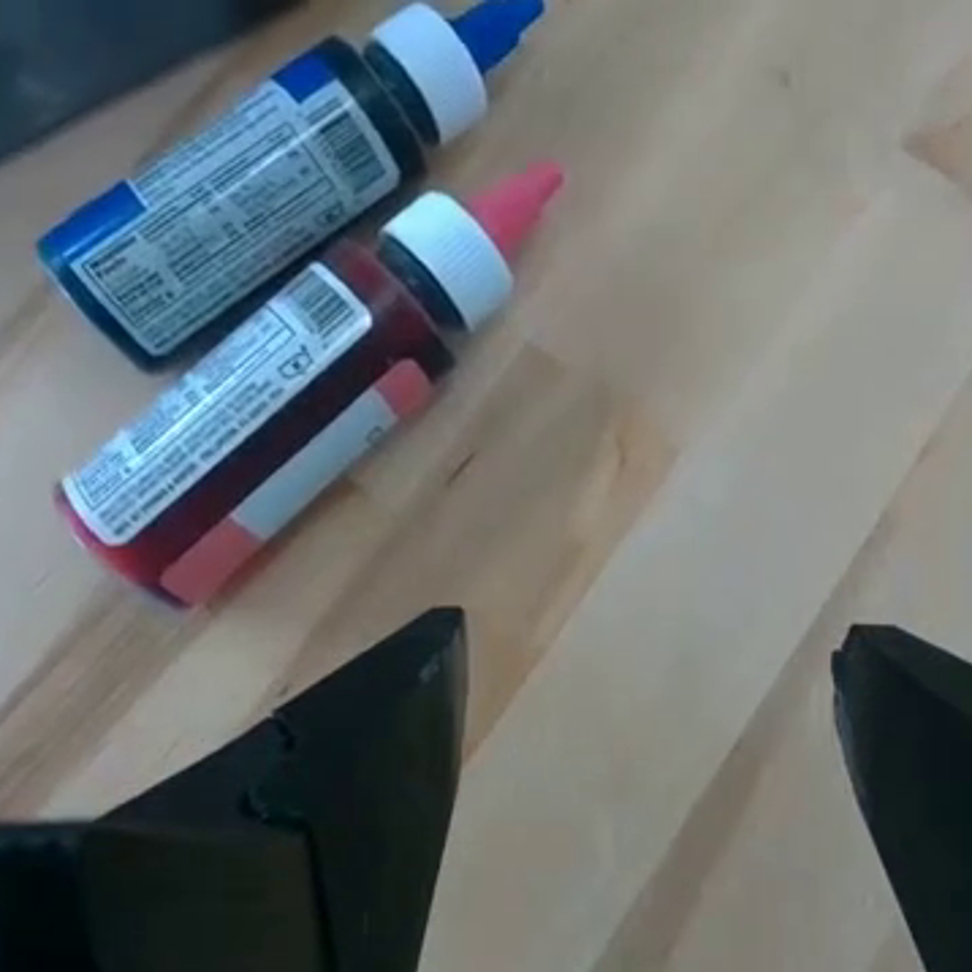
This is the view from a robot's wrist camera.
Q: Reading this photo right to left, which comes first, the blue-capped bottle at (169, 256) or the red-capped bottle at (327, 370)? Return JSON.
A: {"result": "the red-capped bottle"}
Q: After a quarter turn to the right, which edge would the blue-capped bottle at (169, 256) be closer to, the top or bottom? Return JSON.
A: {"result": "top"}
